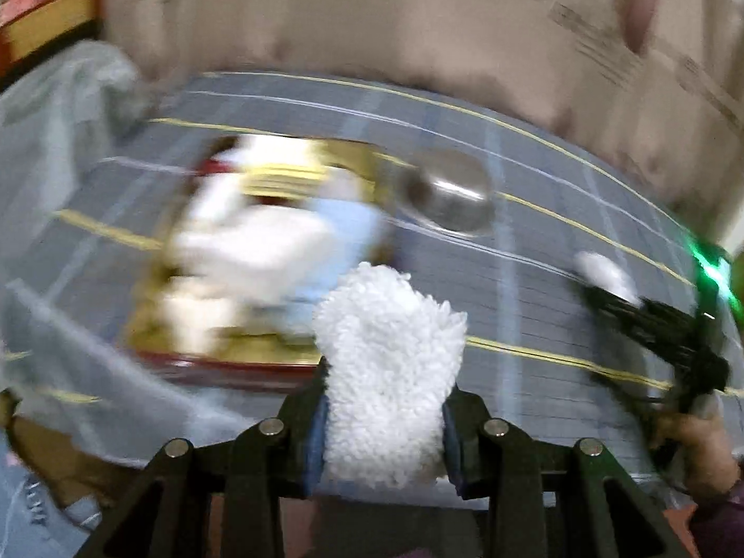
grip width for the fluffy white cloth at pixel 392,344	0.039 m
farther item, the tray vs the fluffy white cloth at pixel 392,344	The tray
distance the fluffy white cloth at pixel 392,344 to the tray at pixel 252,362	0.097 m
